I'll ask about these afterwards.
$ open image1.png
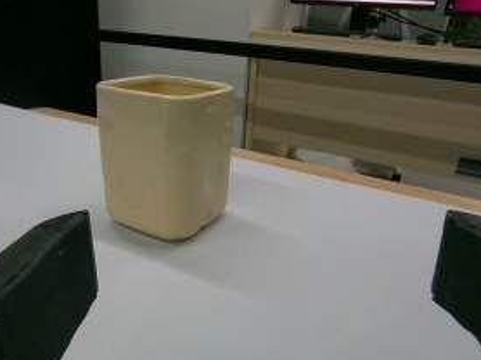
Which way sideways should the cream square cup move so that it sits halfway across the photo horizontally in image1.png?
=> Right
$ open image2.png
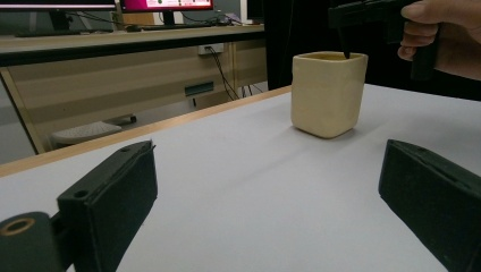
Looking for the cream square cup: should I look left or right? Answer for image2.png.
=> Right
